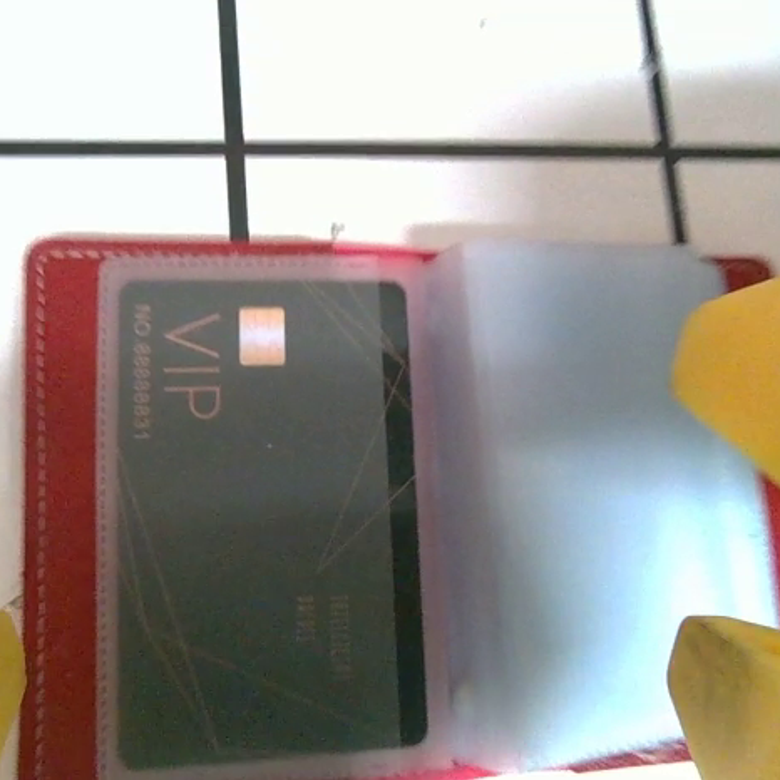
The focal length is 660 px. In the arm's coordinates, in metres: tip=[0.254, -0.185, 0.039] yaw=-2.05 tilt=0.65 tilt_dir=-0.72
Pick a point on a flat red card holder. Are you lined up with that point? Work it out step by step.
Flat red card holder: pixel (64, 502)
Where the gripper would land if lowered straight down: (319, 618)
Error right in the image ≈ -0.047 m
Error up in the image ≈ 0.021 m
Image right, in the arm's axes = (cos(yaw), sin(yaw)) = (cos(-2.05), sin(-2.05)) = (-0.461, -0.887)
Image up, in the arm's axes = (-sin(yaw), cos(yaw)) = (0.887, -0.461)
Move = error right × image right + error up × image up = -0.047 × (-0.461, -0.887) + 0.021 × (0.887, -0.461) = (0.040, 0.032) m
Target = tip + move = (0.254, -0.185) + (0.040, 0.032) = (0.294, -0.153) m
Length of the move = √(0.040² + 0.032²) = 0.051 m
Lined up (within 0.02 m)? 0.051 ≥ 0.02, so no
